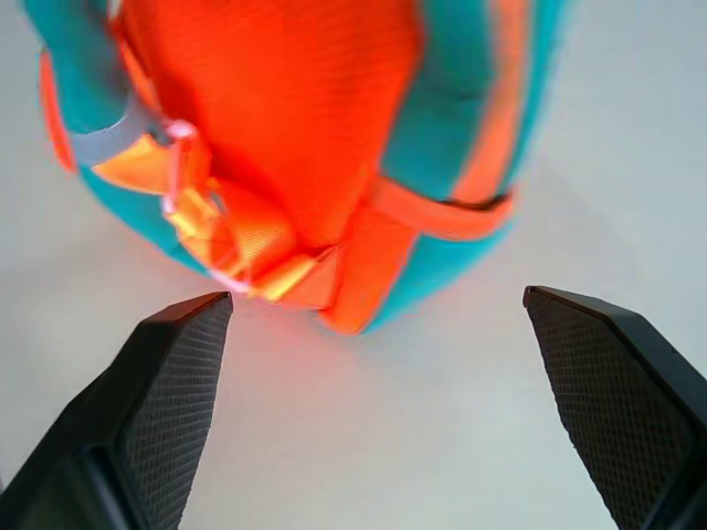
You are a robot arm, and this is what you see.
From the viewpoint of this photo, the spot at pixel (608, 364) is 73 mm away.
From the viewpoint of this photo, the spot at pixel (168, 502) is 69 mm away.
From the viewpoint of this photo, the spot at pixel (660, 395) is 62 mm away.
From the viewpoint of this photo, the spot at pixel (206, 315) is 88 mm away.
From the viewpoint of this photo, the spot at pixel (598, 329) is 76 mm away.
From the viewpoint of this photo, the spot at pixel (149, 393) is 63 mm away.
